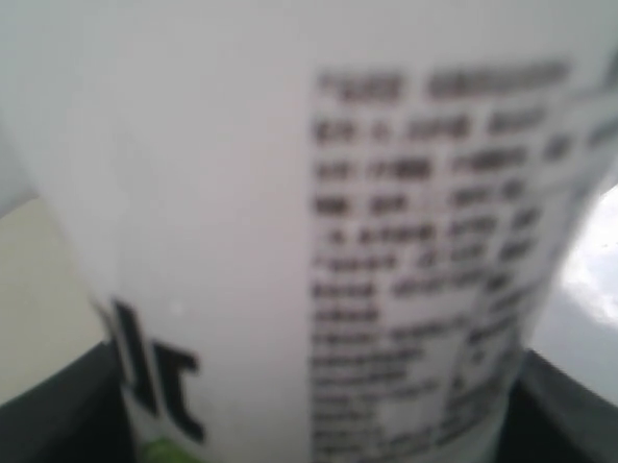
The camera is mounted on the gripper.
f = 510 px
Q1. Can you tell if the spot at <206, 411> is closer to the camera than the spot at <27, 379>?
A. Yes
B. No
A1. A.

Q2. Estimate how far from the lens the spot at <332, 395> is.
A. 13.8 cm
B. 6.3 cm
A2. B.

Q3. Find which of the spot at <589, 374> and the spot at <92, 333> lies farther from the camera.
A. the spot at <589, 374>
B. the spot at <92, 333>
A3. B.

Q4. How far is it from the spot at <92, 333> over to the spot at <589, 374>?
A. 17.3 cm
B. 8.1 cm
A4. A.

